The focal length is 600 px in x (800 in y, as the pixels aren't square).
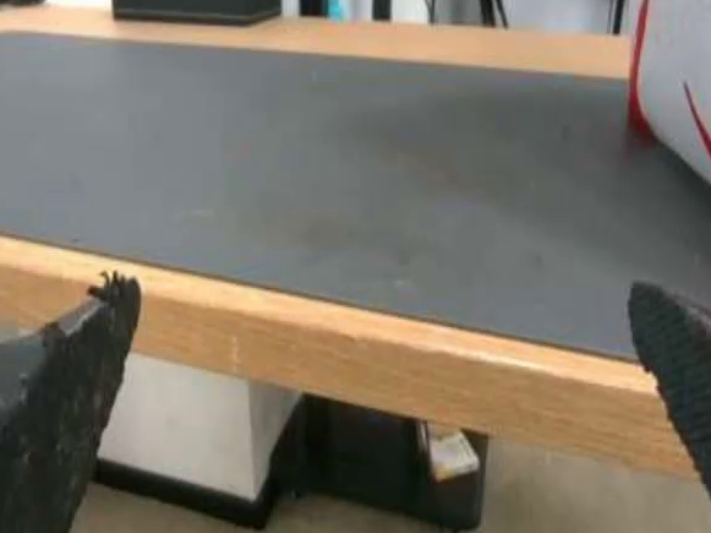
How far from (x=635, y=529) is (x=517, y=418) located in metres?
1.213

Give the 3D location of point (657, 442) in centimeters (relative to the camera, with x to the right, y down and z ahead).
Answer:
(11.2, 4.9, 21.8)

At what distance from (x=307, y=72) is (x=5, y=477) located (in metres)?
0.509

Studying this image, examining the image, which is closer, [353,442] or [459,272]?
[459,272]

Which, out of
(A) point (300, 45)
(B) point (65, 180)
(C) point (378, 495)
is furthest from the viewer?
(C) point (378, 495)

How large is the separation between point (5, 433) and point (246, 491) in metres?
1.202

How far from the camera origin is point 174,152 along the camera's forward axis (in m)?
0.389

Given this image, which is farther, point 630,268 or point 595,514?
point 595,514

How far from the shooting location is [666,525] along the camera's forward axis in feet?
4.152

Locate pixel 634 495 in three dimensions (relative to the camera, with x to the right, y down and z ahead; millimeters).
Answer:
(629, 387, 1323)

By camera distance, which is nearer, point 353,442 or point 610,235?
point 610,235

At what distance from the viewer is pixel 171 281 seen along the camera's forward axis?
0.868ft

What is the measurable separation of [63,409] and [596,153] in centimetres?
37.2

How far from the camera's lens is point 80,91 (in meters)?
0.508

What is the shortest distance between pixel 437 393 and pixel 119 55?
0.524 m

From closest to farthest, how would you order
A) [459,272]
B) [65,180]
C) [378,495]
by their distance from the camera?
1. [459,272]
2. [65,180]
3. [378,495]

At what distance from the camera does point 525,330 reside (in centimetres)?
23.7

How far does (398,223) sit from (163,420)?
104.1 cm

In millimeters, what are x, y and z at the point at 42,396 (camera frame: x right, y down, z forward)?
(-50, 15, 92)

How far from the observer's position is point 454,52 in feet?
2.157

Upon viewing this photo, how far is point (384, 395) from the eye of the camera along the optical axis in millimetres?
245

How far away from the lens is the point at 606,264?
0.918ft

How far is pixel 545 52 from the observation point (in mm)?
661
